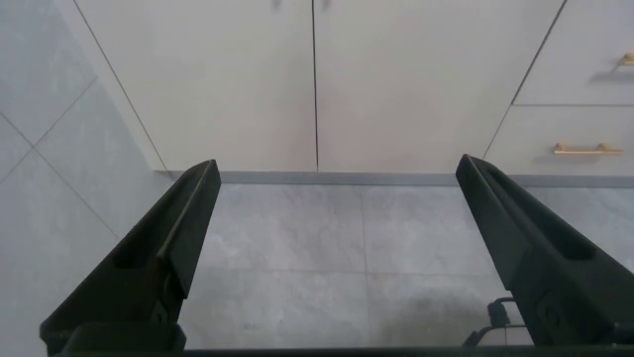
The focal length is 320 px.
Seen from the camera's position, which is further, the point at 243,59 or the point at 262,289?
the point at 262,289

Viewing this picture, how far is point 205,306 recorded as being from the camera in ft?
2.521

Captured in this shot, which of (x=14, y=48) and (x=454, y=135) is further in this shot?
(x=454, y=135)

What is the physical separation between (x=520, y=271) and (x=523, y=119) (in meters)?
0.775

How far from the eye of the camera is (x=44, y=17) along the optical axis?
532mm

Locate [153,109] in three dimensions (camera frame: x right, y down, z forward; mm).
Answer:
(-378, -166, 729)

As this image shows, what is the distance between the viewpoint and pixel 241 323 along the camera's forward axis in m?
0.745

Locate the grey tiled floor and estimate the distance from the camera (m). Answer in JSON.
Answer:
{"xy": [326, 258], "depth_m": 0.848}

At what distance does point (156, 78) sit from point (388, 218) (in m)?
0.681

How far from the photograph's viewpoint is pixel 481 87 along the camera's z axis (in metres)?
0.665

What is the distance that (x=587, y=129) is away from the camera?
29.39 inches

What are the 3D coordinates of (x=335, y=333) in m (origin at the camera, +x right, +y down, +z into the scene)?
(0.039, 0.346, 0.730)

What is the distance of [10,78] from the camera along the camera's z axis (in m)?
0.479

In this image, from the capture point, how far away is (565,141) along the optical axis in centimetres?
77.6

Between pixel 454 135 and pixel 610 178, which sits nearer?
pixel 454 135

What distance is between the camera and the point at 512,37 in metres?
0.583

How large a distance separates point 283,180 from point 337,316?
1.413ft

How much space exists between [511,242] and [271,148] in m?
0.748
